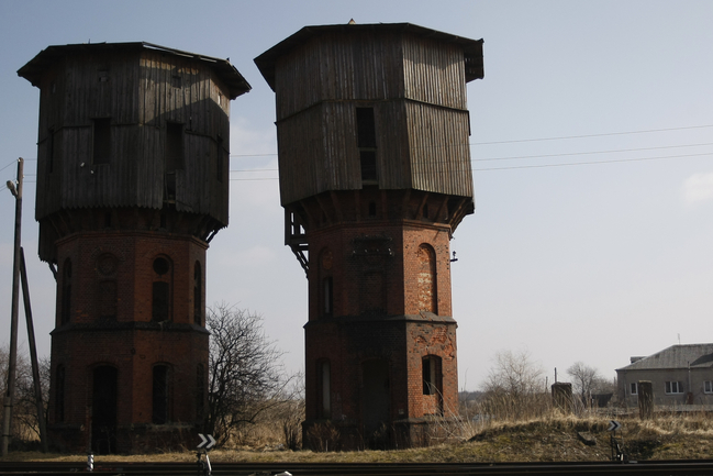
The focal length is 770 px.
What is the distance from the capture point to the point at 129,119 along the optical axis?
86.8ft

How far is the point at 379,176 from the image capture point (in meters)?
24.5

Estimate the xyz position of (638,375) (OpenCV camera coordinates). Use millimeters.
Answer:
(22949, 11156, 61208)

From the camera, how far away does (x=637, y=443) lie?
1826cm

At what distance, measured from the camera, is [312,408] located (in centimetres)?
2458

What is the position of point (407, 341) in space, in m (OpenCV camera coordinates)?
(1.56, 3.18, 23.49)

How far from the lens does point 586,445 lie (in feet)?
60.4

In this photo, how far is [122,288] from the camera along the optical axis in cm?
2544

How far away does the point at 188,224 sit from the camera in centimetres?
2723

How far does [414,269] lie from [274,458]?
779cm

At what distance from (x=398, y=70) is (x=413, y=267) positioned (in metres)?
6.53

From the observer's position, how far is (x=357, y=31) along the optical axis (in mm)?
25537

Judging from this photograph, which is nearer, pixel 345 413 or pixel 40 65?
pixel 345 413

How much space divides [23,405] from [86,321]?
10499 millimetres

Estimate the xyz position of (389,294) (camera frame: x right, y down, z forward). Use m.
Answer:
(1.04, 1.75, 23.94)

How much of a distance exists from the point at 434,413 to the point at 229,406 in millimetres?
7917

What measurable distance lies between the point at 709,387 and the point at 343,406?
43.8m

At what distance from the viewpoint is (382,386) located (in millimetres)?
25301

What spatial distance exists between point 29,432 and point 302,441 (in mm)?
15357
